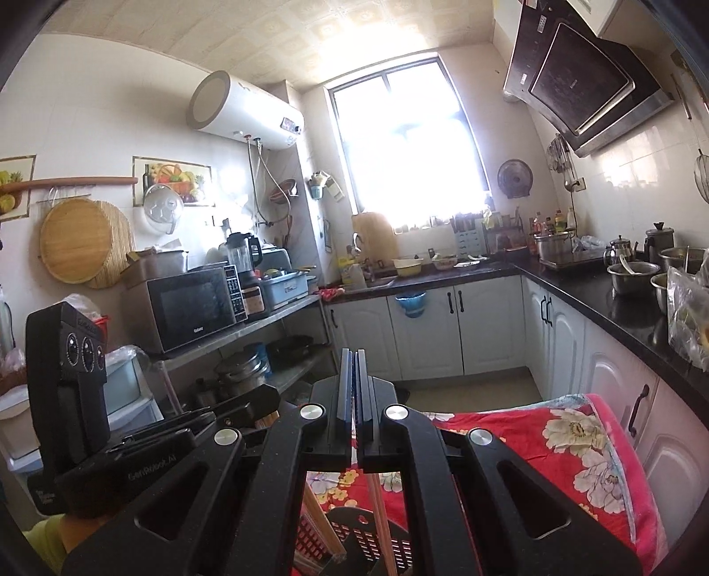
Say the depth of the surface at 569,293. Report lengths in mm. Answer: About 641 mm
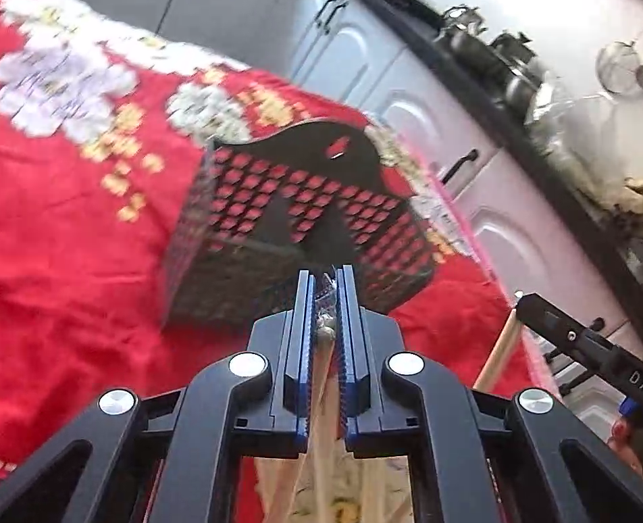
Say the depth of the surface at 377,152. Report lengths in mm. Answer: About 294 mm
